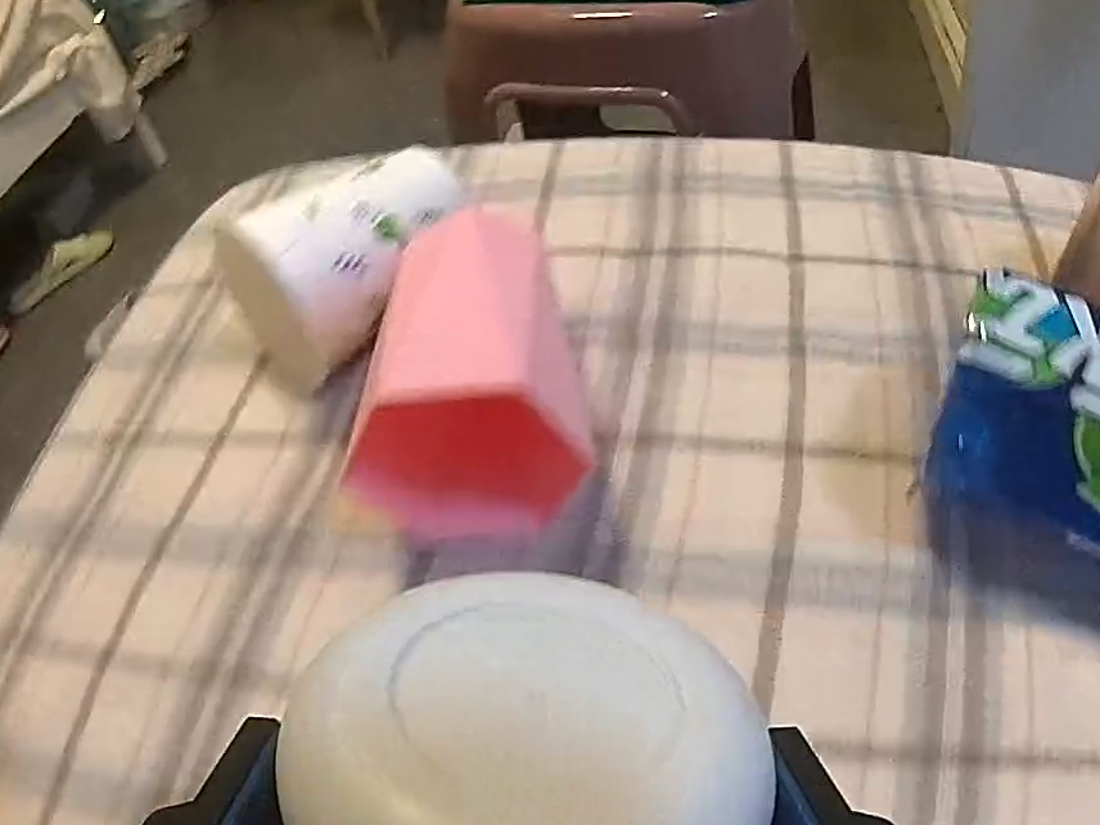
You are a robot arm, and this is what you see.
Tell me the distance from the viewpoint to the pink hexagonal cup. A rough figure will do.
7 inches
